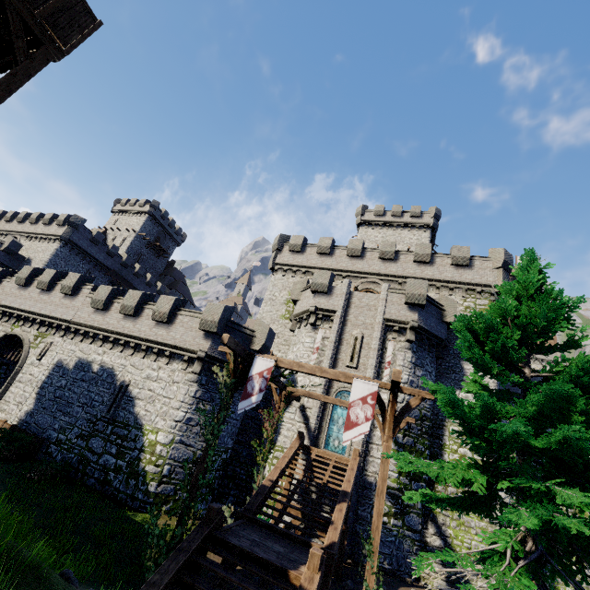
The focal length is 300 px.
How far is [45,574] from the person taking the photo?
4645 mm

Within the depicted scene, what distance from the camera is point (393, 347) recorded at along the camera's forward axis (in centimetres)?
2011

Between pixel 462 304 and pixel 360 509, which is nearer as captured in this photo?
pixel 360 509

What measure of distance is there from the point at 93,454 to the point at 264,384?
13.9m

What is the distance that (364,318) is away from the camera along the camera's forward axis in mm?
21562

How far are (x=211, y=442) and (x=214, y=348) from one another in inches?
344

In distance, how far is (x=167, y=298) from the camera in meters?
20.4

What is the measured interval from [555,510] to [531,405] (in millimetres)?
1835

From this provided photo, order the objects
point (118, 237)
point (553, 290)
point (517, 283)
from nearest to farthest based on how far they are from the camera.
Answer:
point (553, 290) < point (517, 283) < point (118, 237)

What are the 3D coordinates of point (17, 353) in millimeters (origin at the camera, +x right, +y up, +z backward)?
(-22186, -4673, -23547)

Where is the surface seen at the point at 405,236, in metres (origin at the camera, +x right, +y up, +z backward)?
(15.42, 8.19, -41.28)

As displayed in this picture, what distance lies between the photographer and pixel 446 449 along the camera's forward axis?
63.6ft

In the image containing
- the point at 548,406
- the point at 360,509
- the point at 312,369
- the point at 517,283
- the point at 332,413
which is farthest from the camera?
the point at 332,413

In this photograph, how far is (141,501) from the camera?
15.4 meters

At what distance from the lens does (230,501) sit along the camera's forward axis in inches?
725

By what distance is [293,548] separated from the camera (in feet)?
29.5

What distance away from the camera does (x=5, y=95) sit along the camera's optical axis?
856 centimetres

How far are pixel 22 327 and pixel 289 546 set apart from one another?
26983 millimetres

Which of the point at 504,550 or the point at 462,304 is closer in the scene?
the point at 504,550

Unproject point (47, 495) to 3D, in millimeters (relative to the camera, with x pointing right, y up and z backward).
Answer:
(-11340, -9186, -13516)

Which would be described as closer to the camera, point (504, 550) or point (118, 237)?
point (504, 550)

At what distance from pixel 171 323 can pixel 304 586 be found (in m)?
16.5

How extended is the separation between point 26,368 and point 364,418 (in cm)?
2527
